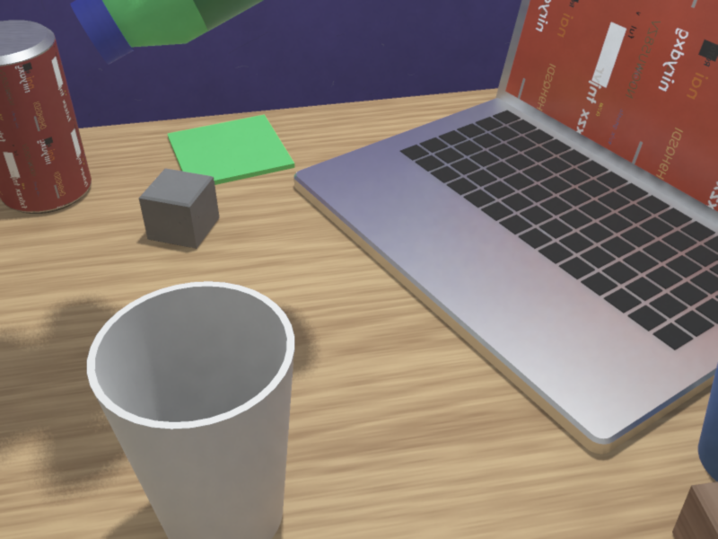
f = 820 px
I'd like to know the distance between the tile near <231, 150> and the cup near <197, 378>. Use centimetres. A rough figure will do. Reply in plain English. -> Estimated: 31 cm.
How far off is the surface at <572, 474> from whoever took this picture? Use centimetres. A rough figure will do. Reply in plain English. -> Roughly 42 cm from the viewpoint.
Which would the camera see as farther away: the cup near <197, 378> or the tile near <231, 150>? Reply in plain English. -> The tile is farther.
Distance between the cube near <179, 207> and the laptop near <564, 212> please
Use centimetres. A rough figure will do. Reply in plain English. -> I'd say 26 cm.
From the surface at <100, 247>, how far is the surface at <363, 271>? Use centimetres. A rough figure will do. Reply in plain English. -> 18 cm or so.
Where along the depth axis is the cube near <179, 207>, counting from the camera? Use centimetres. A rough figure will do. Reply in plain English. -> Depth: 54 cm.
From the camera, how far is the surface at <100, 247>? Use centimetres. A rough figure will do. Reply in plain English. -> 57 cm or so.
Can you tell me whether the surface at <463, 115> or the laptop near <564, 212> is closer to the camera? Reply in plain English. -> The laptop near <564, 212> sits closer.
